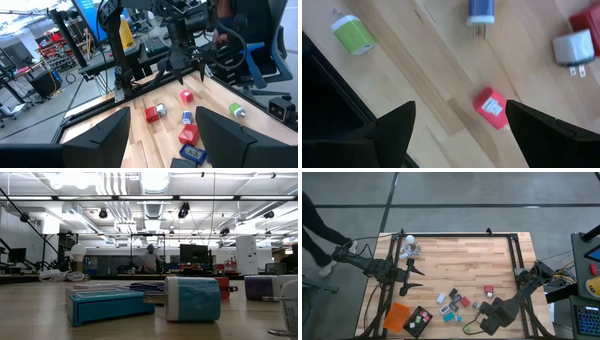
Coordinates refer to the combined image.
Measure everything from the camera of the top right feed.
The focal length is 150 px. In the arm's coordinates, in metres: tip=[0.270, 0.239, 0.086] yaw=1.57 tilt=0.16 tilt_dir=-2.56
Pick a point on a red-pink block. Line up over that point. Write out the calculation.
Red-pink block: at (491, 107)
Where the gripper would land: (464, 81)
Error right in the picture ≈ 0.030 m
Error up in the picture ≈ -0.023 m
Picture right, in the arm's axes = (cos(yaw), sin(yaw)) = (cos(1.57), sin(1.57)) = (0.001, 1.000)
Picture up, in the arm's axes = (-sin(yaw), cos(yaw)) = (-1.000, 0.001)
Move = error right · picture right + error up · picture up = 0.030 · (0.001, 1.000) + (-0.023) · (-1.000, 0.001) = (0.023, 0.030) m
Goal = tip + move = (0.270, 0.239) + (0.023, 0.030) = (0.293, 0.269) m
Distance to move = √(0.023² + 0.030²) = 0.038 m
Already lined up (within 0.02 m)? 0.038 ≥ 0.02, so no
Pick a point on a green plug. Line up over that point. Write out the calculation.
Green plug: at (353, 34)
Where the gripper would land: (464, 81)
Error right in the picture ≈ -0.122 m
Error up in the picture ≈ 0.057 m
Picture right, in the arm's axes = (cos(yaw), sin(yaw)) = (cos(1.57), sin(1.57)) = (0.001, 1.000)
Picture up, in the arm's axes = (-sin(yaw), cos(yaw)) = (-1.000, 0.001)
Move = error right · picture right + error up · picture up = -0.122 · (0.001, 1.000) + 0.057 · (-1.000, 0.001) = (-0.057, -0.122) m
Goal = tip + move = (0.270, 0.239) + (-0.057, -0.122) = (0.213, 0.117) m
Distance to move = √((-0.057)² + (-0.122)²) = 0.135 m
Already lined up (within 0.02 m)? 0.135 ≥ 0.02, so no
